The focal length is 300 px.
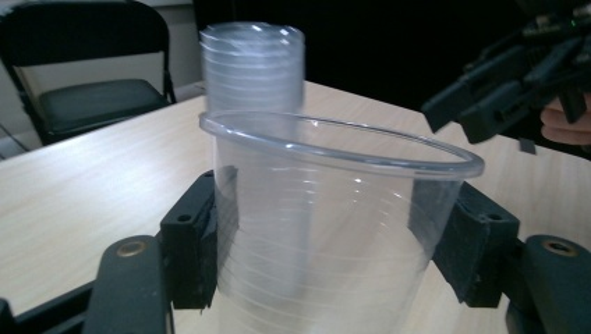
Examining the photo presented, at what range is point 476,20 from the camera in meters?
0.778

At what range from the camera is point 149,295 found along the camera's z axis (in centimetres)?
5.2

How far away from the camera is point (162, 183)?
0.344 meters

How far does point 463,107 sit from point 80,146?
0.450m

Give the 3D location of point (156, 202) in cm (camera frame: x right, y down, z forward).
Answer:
(-14.5, 3.7, 31.6)

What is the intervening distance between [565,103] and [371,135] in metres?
0.163

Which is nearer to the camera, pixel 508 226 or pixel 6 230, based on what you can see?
pixel 508 226

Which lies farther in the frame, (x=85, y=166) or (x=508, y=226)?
(x=85, y=166)

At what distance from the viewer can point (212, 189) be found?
0.274 feet

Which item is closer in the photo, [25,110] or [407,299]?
[407,299]

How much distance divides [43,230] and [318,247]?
323 millimetres

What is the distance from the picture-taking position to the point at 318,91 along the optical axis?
2.021 ft

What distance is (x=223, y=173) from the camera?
67 millimetres

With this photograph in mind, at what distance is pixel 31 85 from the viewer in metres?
1.230

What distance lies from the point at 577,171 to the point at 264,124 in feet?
1.609

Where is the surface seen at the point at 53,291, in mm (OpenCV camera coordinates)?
(-184, 94, 228)

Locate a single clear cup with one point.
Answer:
[328,230]

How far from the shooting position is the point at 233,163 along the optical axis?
63mm
